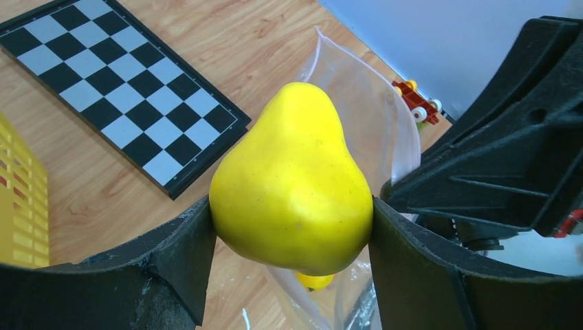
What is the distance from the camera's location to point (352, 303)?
0.44 metres

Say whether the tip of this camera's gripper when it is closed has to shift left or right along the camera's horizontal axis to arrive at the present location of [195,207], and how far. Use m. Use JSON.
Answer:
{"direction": "left", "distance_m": 0.041}

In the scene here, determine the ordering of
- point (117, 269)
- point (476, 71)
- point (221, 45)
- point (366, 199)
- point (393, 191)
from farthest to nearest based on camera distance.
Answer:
point (476, 71)
point (221, 45)
point (393, 191)
point (366, 199)
point (117, 269)

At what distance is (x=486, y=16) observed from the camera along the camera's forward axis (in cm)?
52.5

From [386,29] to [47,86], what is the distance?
2.043 feet

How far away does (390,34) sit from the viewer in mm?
655

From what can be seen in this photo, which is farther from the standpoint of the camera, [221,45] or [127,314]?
[221,45]

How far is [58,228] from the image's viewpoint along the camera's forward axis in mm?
357

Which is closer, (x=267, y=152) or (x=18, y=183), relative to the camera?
(x=267, y=152)

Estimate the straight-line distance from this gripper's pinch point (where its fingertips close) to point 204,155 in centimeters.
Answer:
28.9

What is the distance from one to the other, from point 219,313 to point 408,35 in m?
0.63

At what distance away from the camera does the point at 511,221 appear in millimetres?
161

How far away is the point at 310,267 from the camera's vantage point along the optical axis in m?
0.11

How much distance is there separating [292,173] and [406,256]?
47mm

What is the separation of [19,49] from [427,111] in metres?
0.63

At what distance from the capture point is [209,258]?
0.413 ft

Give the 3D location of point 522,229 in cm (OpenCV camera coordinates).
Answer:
(12.2, 3.4, 15.8)

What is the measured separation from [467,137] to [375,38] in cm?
61.1

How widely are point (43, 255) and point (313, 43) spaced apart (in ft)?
1.76

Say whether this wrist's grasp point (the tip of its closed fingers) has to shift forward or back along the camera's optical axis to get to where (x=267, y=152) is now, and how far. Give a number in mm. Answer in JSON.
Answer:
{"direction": "back", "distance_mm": 34}

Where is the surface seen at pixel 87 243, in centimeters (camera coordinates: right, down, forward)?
(-25.7, 9.2, 36.1)

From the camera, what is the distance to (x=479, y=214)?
164 millimetres

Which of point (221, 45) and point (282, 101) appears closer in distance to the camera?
point (282, 101)

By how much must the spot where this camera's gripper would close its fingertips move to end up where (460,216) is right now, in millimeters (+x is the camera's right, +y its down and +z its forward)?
(92, 10, 13)

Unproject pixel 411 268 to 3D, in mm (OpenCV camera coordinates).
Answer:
(35, 31, 91)

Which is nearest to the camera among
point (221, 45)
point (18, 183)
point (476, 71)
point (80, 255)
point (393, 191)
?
point (393, 191)

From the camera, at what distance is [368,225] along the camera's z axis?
11.9cm
